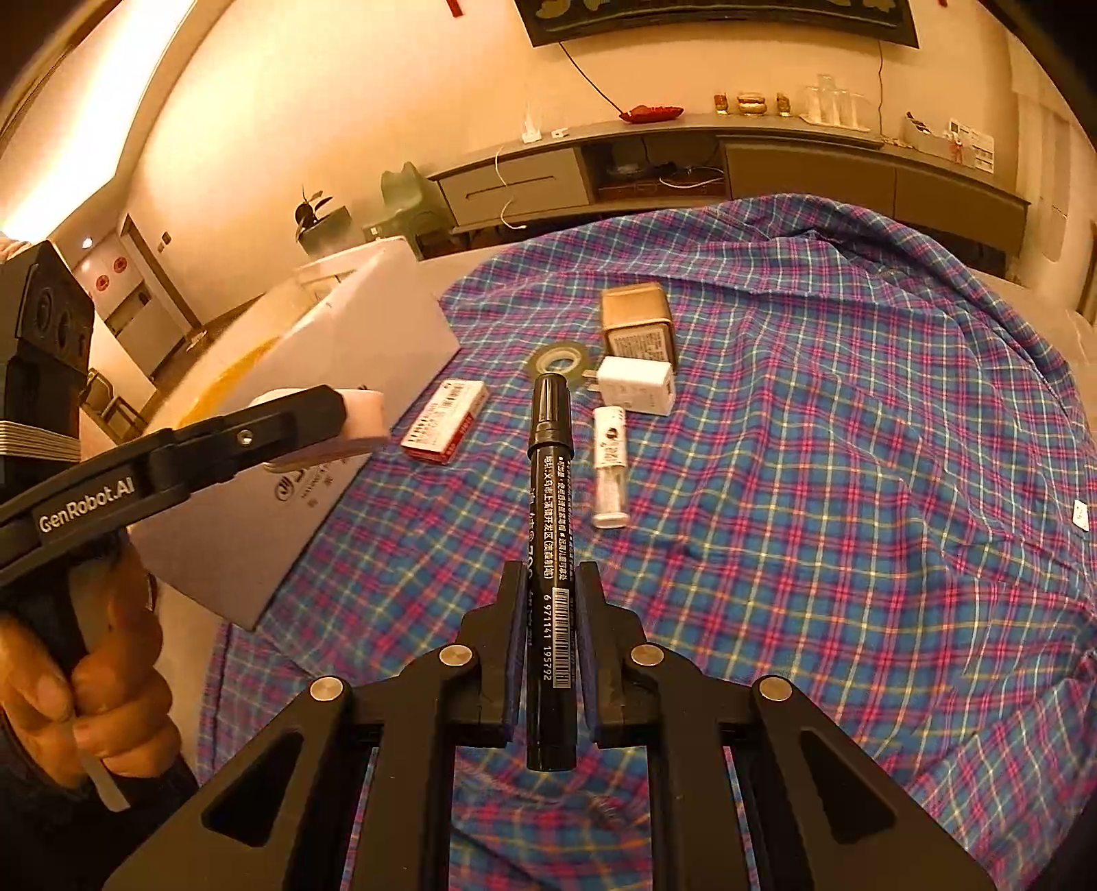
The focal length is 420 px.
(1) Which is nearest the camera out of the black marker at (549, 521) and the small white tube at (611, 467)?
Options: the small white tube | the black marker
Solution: the black marker
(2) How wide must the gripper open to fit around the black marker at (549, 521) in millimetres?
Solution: 13 millimeters
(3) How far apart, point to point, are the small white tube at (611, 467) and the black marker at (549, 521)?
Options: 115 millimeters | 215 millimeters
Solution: 115 millimeters
